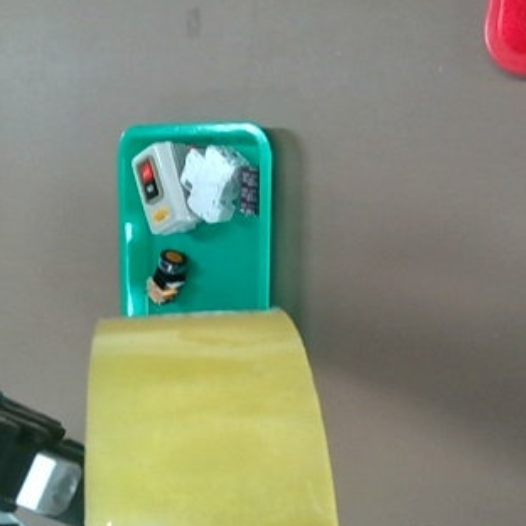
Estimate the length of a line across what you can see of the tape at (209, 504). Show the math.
Actual span ≈ 5.1 cm
Opposite edges: (86, 520), (335, 507)
Apparent span = sqrt((335 - 86)^2 + (520 - 507)^2) = 249 px
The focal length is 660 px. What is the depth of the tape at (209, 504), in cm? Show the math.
Depth = focal length * actual span / apparent span = 660 * 5.1 / 249 = 13.5 cm
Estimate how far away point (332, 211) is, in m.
0.670
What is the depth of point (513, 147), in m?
0.539
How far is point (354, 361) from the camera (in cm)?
68.3
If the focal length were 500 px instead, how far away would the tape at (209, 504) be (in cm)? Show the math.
Depth = focal length * actual span / apparent span = 500 * 5.1 / 249 = 10.2 cm
